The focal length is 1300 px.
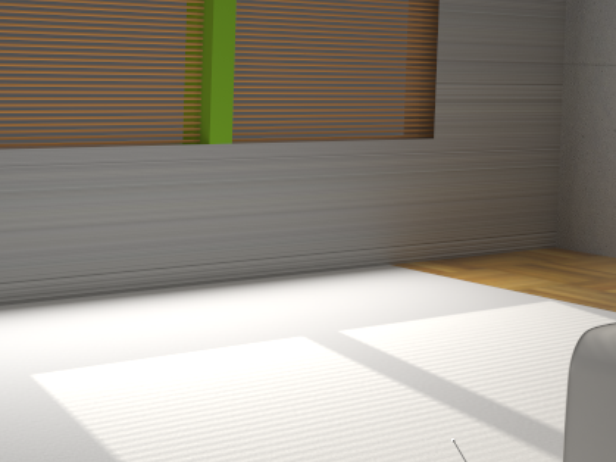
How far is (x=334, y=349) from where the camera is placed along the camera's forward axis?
4.96 m

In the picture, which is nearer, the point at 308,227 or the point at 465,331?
the point at 465,331

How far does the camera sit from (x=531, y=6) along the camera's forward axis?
24.7 ft

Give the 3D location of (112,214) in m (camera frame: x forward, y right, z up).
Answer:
(5.78, -0.87, 0.07)

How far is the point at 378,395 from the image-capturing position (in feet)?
14.2

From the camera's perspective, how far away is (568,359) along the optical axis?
499 centimetres

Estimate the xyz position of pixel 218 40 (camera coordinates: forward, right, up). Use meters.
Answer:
(6.05, -0.42, 0.89)

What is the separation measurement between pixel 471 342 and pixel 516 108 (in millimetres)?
2652

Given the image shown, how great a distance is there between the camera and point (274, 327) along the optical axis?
5.30 metres

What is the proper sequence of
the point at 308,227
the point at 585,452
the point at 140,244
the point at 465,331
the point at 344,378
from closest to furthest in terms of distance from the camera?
the point at 585,452 → the point at 344,378 → the point at 465,331 → the point at 140,244 → the point at 308,227

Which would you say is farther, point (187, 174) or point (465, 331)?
point (187, 174)

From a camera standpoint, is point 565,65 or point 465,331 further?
point 565,65

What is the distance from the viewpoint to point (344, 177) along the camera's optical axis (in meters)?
6.71

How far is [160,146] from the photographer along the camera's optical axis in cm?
591

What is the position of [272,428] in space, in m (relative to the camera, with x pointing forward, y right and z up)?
(3.89, -0.11, -0.58)

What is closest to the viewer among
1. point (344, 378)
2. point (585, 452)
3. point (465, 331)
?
point (585, 452)

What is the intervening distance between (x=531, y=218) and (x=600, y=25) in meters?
1.18

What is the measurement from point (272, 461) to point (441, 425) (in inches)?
25.9

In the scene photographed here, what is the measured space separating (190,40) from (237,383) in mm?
2291

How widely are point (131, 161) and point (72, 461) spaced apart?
8.23 ft

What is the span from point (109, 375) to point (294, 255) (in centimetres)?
226

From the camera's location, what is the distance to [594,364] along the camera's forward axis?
9.46 feet

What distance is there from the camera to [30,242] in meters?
5.52
